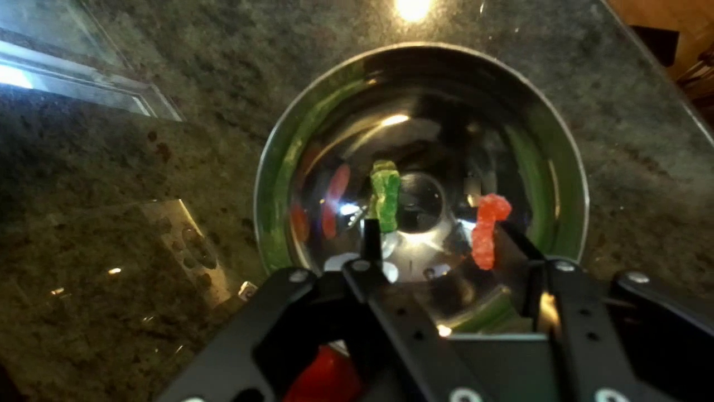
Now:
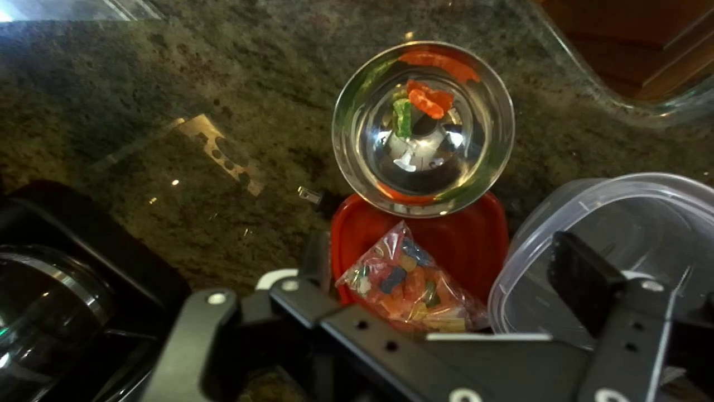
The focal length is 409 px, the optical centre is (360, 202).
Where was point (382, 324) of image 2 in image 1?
on the gripper
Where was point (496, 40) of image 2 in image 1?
[584, 89]
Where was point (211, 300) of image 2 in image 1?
on the gripper
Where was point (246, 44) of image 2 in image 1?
[213, 59]
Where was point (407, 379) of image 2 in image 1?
on the gripper
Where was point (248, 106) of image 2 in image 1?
[196, 147]
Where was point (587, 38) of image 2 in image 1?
hidden
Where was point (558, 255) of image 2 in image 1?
on the gripper
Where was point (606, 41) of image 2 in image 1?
hidden
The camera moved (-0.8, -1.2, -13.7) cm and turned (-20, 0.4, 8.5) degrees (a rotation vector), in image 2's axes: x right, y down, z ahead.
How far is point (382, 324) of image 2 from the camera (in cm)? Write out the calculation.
Same point in image 1: it moves with the camera, so can't triangulate
Depth by eye ≈ 9.2 cm
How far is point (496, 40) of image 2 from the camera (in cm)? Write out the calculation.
Same point in image 1: (584, 89)
Lens distortion: small
Without the rotation = (584, 89) rotated by (20, -0.4, -8.5) degrees = (590, -129)
Shift in y = -129 − 40 = -169 px
Pixels from centre = -129 − 202 = -331 px
Depth = (focal length × move down − pixels from centre × move ahead) ÷ shift = (409 × (-1.2) − (-331) × (-13.7)) ÷ (-169) = (-490.8 − 4534.7) ÷ (-169) = -5025.5 ÷ (-169) = 29.7 cm
